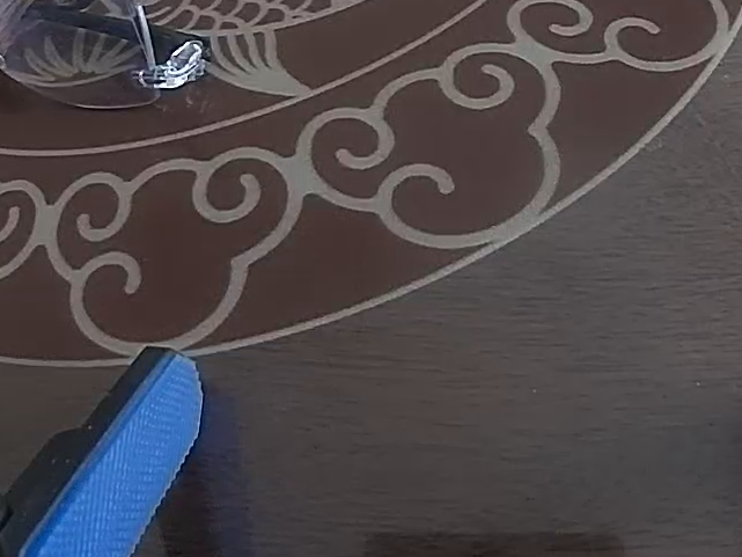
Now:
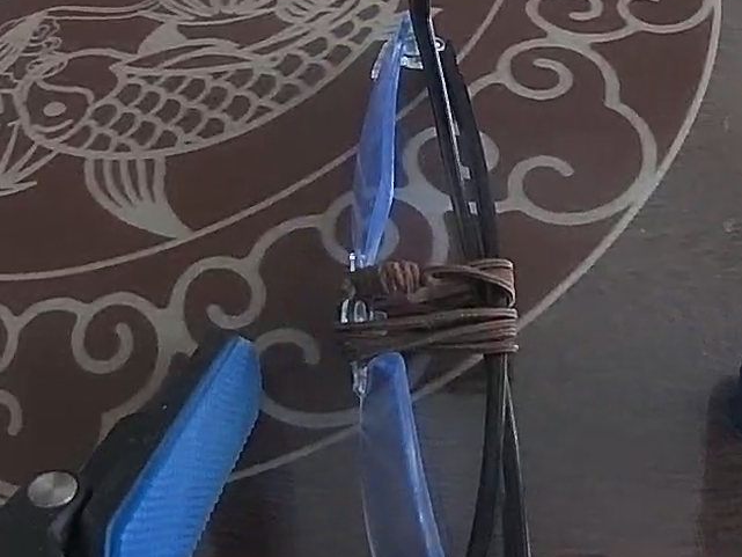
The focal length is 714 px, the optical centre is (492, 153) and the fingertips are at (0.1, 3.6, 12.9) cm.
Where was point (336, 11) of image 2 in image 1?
out of view
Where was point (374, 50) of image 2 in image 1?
out of view
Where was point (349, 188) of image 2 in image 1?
[461, 45]
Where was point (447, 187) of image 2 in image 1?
[551, 42]
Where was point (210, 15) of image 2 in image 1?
out of view
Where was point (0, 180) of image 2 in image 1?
[94, 66]
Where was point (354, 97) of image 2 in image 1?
out of view
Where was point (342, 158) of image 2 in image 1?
[452, 21]
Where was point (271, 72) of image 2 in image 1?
out of view
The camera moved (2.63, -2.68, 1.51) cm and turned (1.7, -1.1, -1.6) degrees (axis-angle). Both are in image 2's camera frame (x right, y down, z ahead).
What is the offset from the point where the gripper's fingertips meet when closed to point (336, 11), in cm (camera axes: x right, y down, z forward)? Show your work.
In image 1: out of view, so can't triangulate
Depth: about 17.9 cm
Right of the camera: about -4.1 cm
Down from the camera: about -3.7 cm
From the fingertips = (right, down, depth) - fingertips = (-4.1, -3.7, 17.9) - (0.1, 3.6, 12.9) = (-4.2, -7.3, 5.0) cm
Between the fingers? no
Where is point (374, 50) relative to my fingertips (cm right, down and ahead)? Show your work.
In image 1: out of view, so can't triangulate
Depth: about 17.0 cm
Right of the camera = (x - centre x) * depth / focal length = (374 - 492) * 17.0 / 714 = -2.8 cm
Down from the camera = (y - centre y) * depth / focal length = (50 - 153) * 17.0 / 714 = -2.5 cm
From the fingertips = (right, down, depth) - fingertips = (-2.8, -2.5, 17.0) - (0.1, 3.6, 12.9) = (-2.9, -6.1, 4.1) cm
Between the fingers? no
